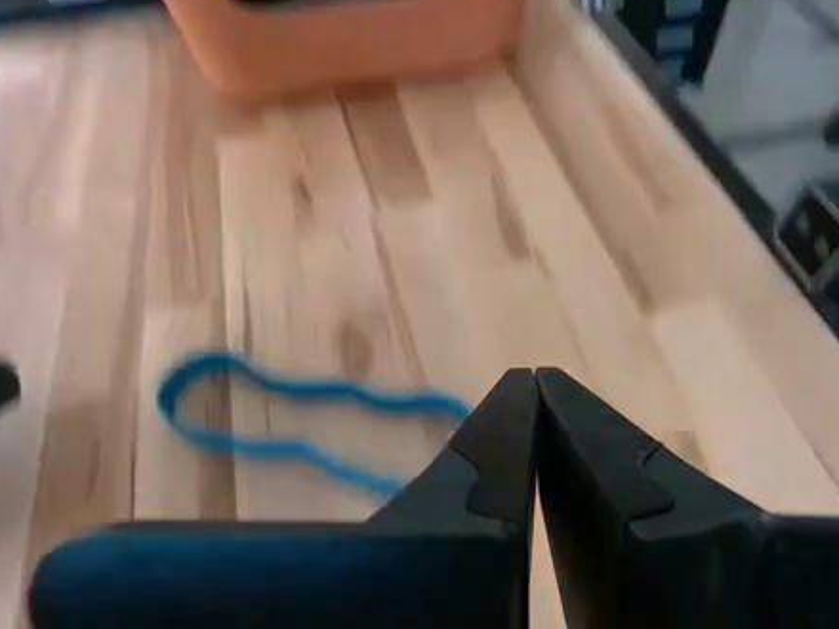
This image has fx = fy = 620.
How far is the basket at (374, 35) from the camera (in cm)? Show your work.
True size: about 23.3 cm
Edge pixels: (174, 20), (519, 20)
Size in the image = 519 - 174 = 345 px
Depth = focal length * true size / size in the image = 620 * 23.3 / 345 = 41.9 cm
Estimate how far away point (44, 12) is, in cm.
52.1
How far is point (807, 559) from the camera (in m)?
0.04
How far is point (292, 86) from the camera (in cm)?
45.9
